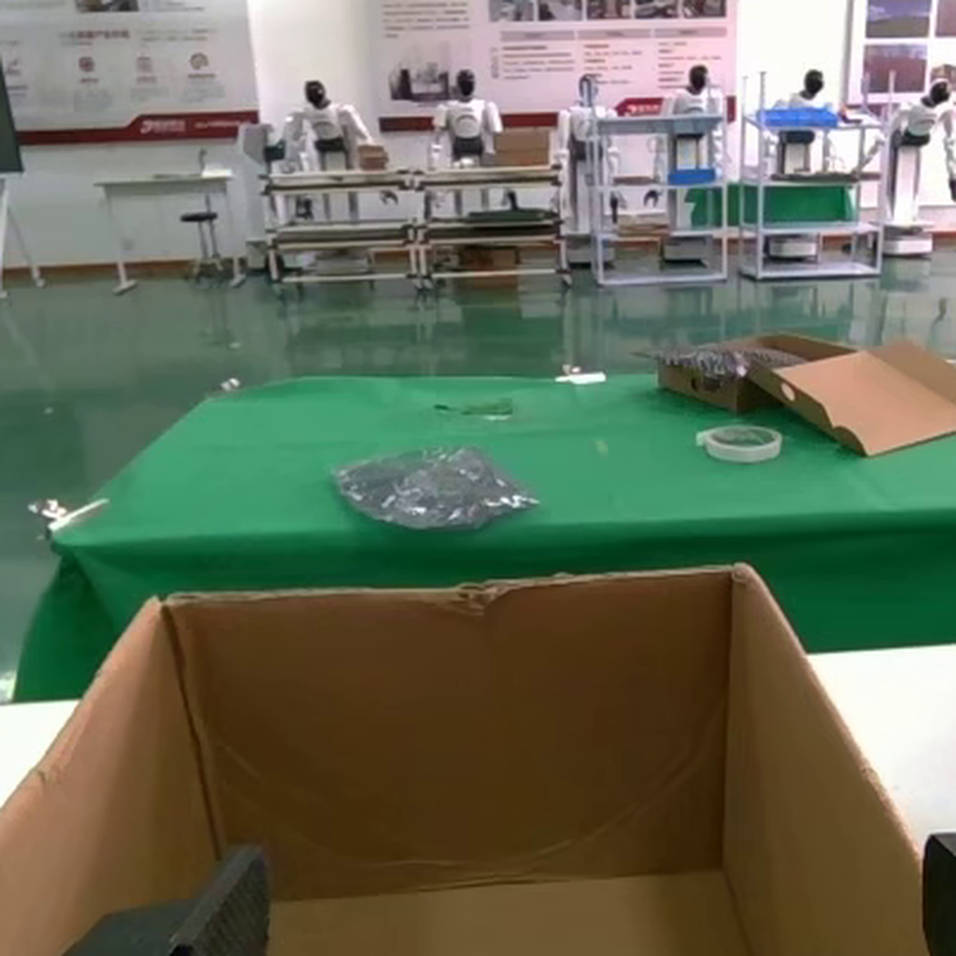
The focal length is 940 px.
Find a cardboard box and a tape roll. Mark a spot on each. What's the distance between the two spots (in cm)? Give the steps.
Cardboard box: at (890, 396), depth ≈ 116.9 cm
Tape roll: at (737, 444), depth ≈ 108.9 cm
Gap across the image ≈ 21.6 cm
Depth gap = 116.9 − 108.9 = 8.0 cm
Distance = √(gap across the image² + depth gap²) = √(21.6² + 8.0²) = 23.0 cm
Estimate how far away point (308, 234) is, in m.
6.326
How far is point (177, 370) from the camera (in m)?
4.749
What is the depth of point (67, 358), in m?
5.036
